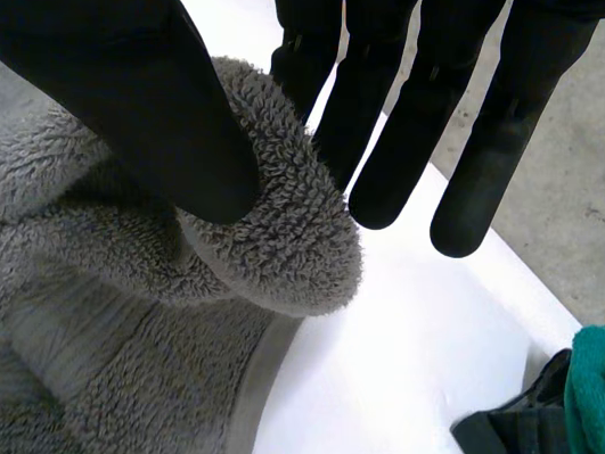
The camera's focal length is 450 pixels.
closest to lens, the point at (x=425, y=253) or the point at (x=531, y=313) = point at (x=425, y=253)
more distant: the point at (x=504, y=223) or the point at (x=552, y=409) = point at (x=504, y=223)
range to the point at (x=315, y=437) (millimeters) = 222
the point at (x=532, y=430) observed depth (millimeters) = 258
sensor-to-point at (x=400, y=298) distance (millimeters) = 351
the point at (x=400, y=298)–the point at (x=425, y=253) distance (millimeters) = 96
